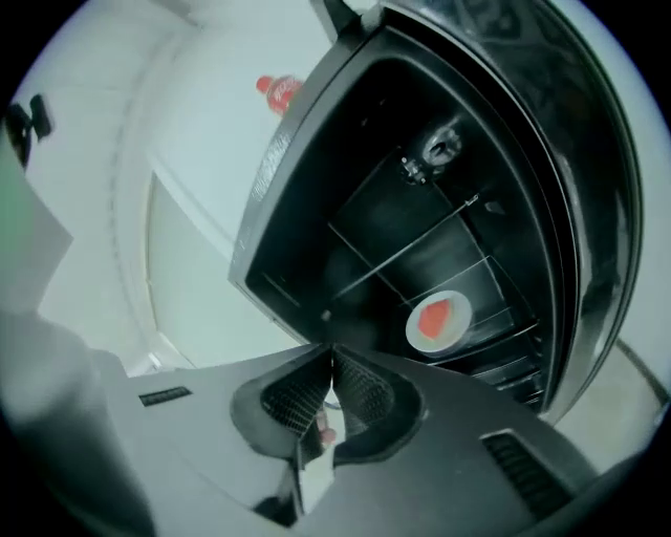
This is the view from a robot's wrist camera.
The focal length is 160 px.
### Tell me the distance from the viewpoint to pixel [250, 130]. I need it in inches. Number only.
17.1

### Which sits further from the lens, pixel [261, 276] or pixel [260, 381]?
pixel [261, 276]

### Depth estimate for pixel [201, 212], please. I need it in inches. Number only.
25.9

### Can you tell how far pixel [331, 321] is from the camera in inches? Number only.
12.6

### What depth would a depth sensor at the camera report for pixel [239, 216] in inches? Number only.
24.5

